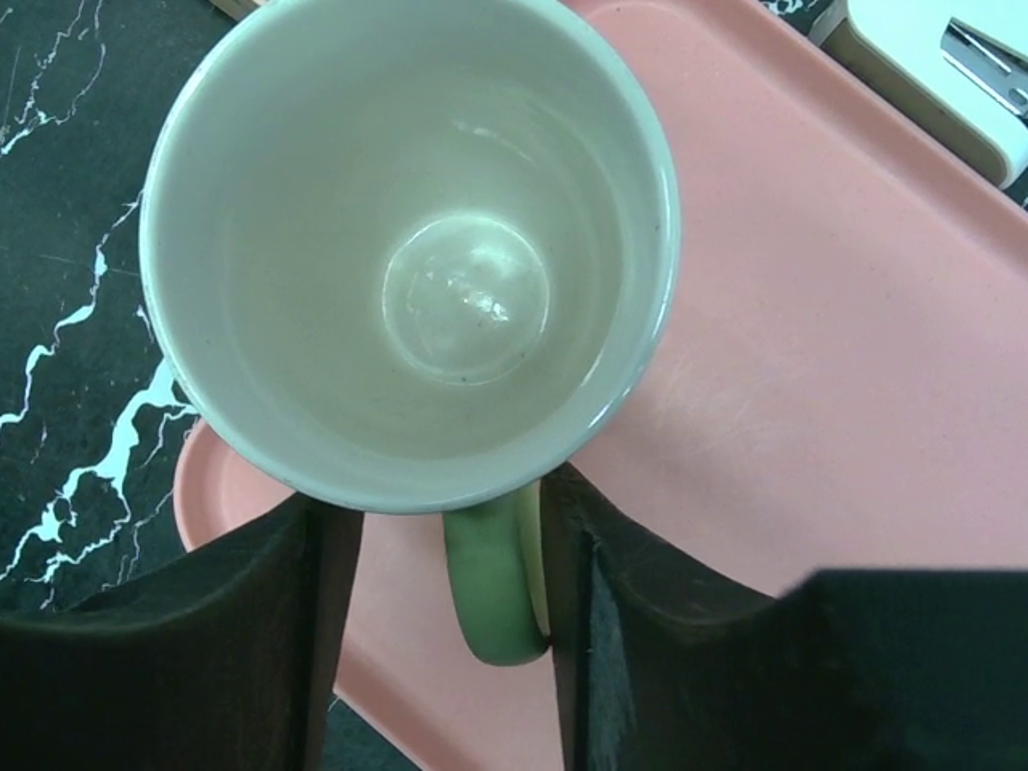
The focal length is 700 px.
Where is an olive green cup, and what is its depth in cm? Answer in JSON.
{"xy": [412, 259], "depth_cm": 14.4}
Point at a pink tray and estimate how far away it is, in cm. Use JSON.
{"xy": [847, 322], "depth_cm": 19.4}
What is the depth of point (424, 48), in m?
0.109
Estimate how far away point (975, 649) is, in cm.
3.2
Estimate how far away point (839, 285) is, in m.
0.194
